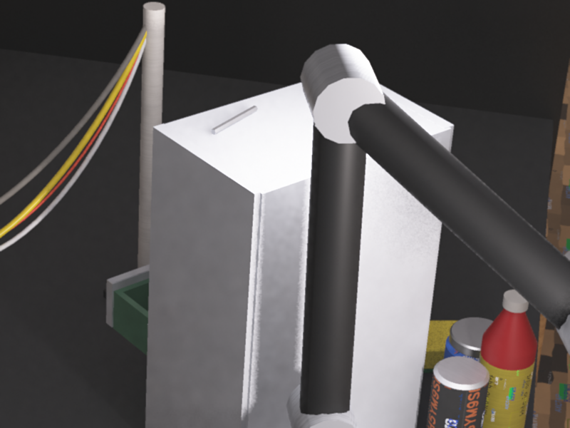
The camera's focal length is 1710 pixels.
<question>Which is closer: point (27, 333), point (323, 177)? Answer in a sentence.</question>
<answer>Point (323, 177) is nearer.</answer>
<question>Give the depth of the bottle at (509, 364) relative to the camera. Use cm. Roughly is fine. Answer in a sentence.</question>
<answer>I'd estimate 201cm.</answer>
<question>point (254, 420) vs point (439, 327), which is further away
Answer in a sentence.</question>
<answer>Point (439, 327) is more distant.</answer>
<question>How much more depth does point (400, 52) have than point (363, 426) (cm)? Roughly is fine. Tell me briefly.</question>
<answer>Approximately 85cm.</answer>
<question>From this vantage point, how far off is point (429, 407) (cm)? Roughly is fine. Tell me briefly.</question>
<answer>203cm.</answer>
